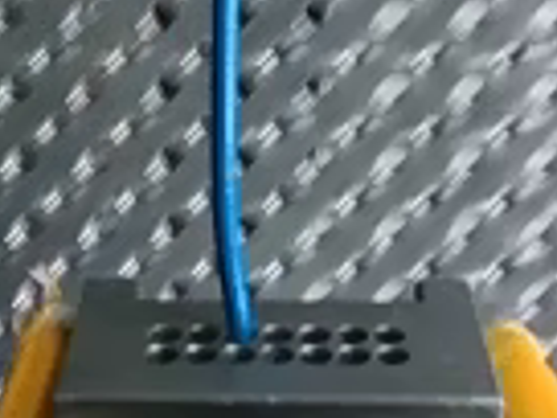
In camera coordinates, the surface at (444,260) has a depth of 33.6cm.
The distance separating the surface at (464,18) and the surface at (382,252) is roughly 6.7cm.
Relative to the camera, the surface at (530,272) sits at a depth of 33.6cm.
